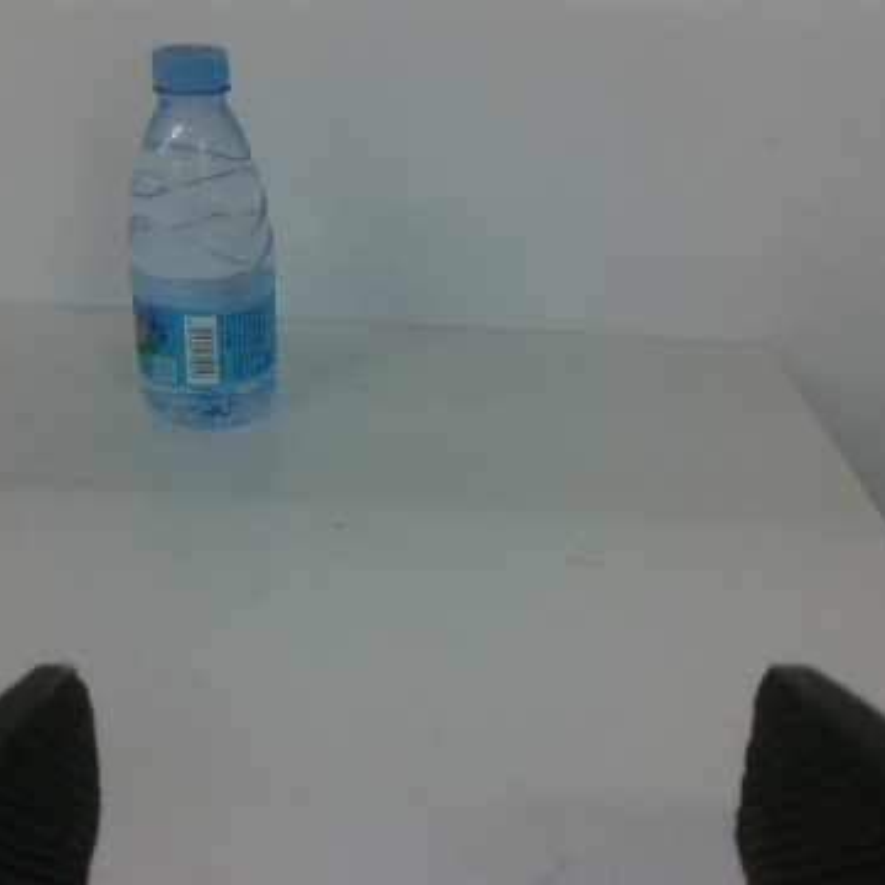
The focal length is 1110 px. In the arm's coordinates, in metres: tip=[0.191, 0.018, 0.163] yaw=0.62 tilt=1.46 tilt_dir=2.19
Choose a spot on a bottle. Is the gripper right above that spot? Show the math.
Bottle: at (202, 247)
Spot straight below the gripper: below the image
Gap right in the image ≈ -0.078 m
Gap up in the image ≈ 0.379 m
Image right, in the arm's axes = (cos(yaw), sin(yaw)) = (cos(0.62), sin(0.62)) = (0.814, 0.581)
Image up, in the arm's axes = (-sin(yaw), cos(yaw)) = (-0.581, 0.814)
Move = gap right · image right + gap up · image up = -0.078 · (0.814, 0.581) + 0.379 · (-0.581, 0.814) = (-0.284, 0.263) m
New position = tip + move = (0.191, 0.018) + (-0.284, 0.263) = (-0.093, 0.281) m
Length of the move = √((-0.284)² + 0.263²) = 0.387 m
Lined up (within 0.02 m)? 0.387 ≥ 0.02, so no
